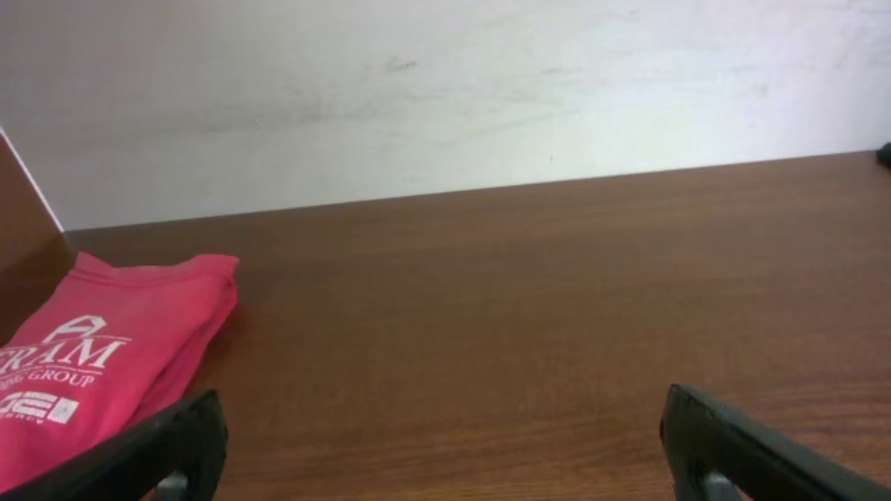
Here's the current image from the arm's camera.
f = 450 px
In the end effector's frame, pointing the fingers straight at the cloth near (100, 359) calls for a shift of 23.7 cm left and 13.0 cm down.
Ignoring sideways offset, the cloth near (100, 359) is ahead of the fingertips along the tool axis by 17.2 cm.
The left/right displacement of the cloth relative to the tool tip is 23.7 cm left.
